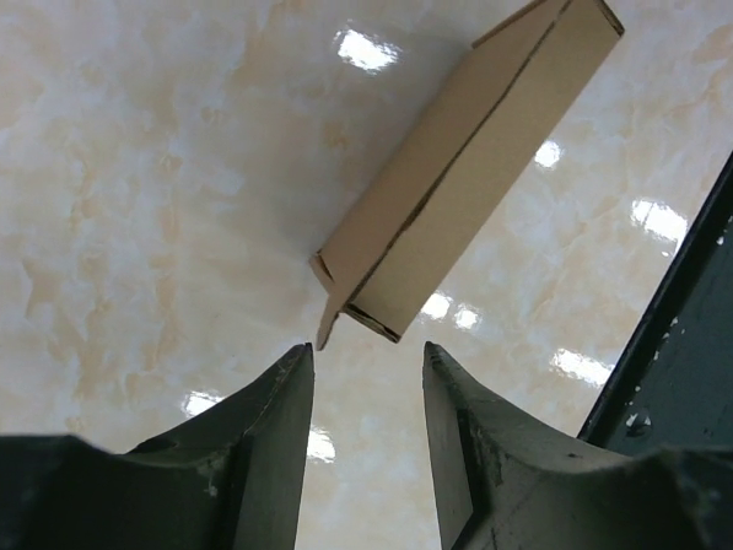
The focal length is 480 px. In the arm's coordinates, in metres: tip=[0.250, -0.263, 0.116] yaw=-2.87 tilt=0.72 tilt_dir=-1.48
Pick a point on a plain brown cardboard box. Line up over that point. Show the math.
Plain brown cardboard box: at (475, 138)
Spot straight below the gripper: (337, 301)
Offset right in the picture ~ 0.036 m
Offset up in the picture ~ 0.068 m
Picture right, in the arm's axes = (cos(yaw), sin(yaw)) = (cos(-2.87), sin(-2.87)) = (-0.963, -0.268)
Picture up, in the arm's axes = (-sin(yaw), cos(yaw)) = (0.268, -0.963)
Move = offset right * picture right + offset up * picture up = 0.036 * (-0.963, -0.268) + 0.068 * (0.268, -0.963) = (-0.016, -0.075) m
New position = tip + move = (0.250, -0.263) + (-0.016, -0.075) = (0.234, -0.338) m
Distance to move = sqrt((-0.016)**2 + (-0.075)**2) = 0.077 m
Lined up before moving (within 0.02 m)? 0.077 >= 0.02, so no
